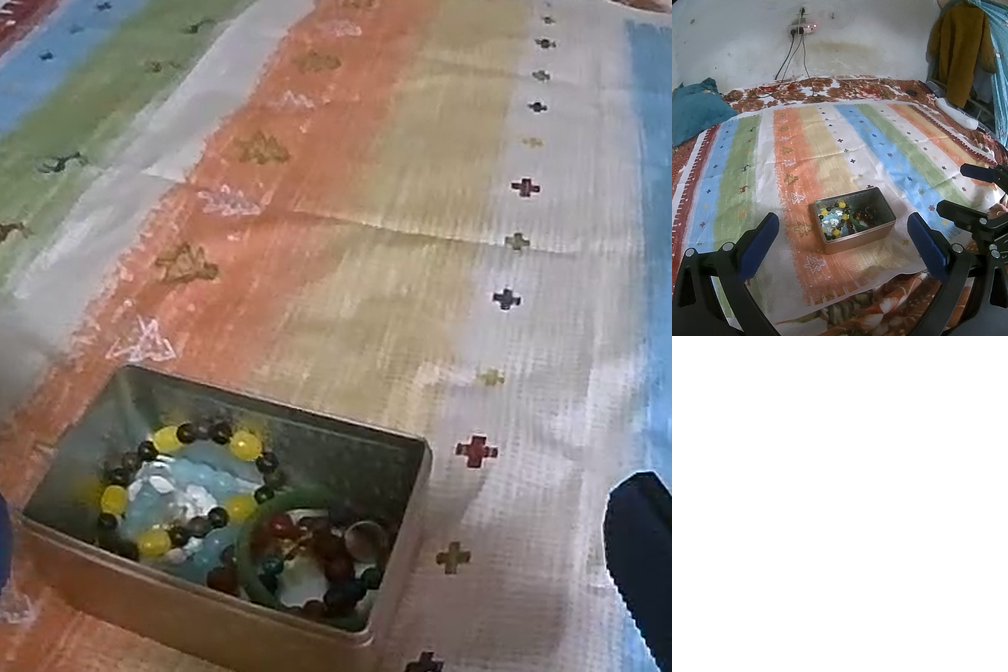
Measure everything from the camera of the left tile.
Q: Check the photo: how much farther is the point at (357, 26) than the point at (130, 509)?
A: approx. 350 mm
Q: Estimate the real-world distance between the point at (43, 37) and the point at (357, 26).
A: approx. 321 mm
Q: I want the one farther from the camera, the point at (83, 186) or the point at (197, 489).
A: the point at (83, 186)
